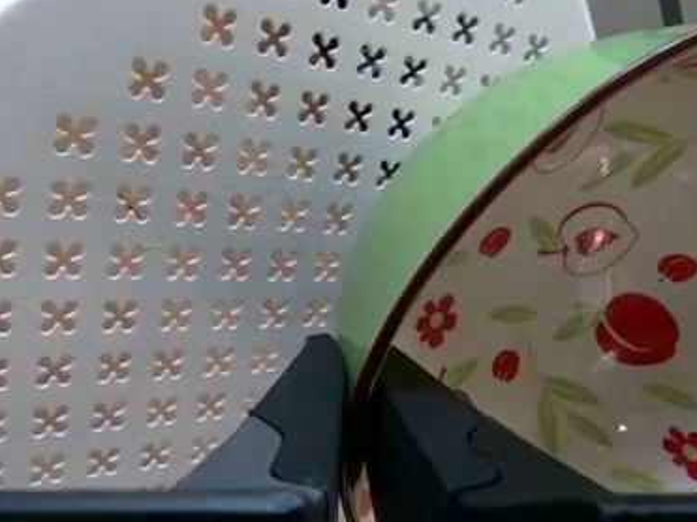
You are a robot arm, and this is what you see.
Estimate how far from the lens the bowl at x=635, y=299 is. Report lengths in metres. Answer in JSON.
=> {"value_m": 0.158}
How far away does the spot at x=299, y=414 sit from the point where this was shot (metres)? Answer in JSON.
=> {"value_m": 0.074}
